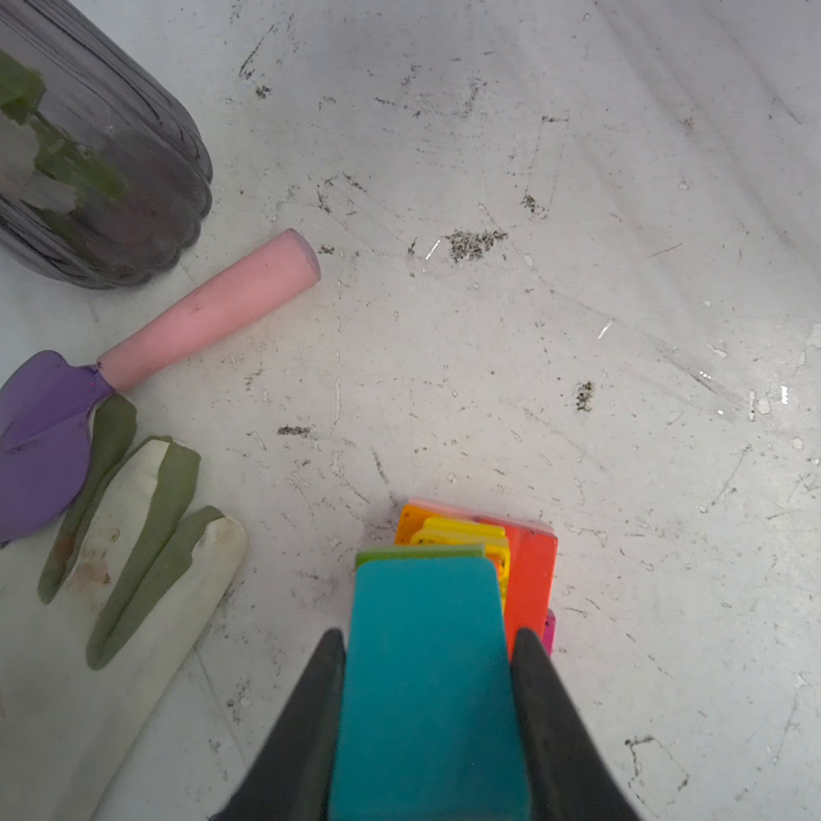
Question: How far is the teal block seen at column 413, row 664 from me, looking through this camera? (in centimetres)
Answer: 8.2 cm

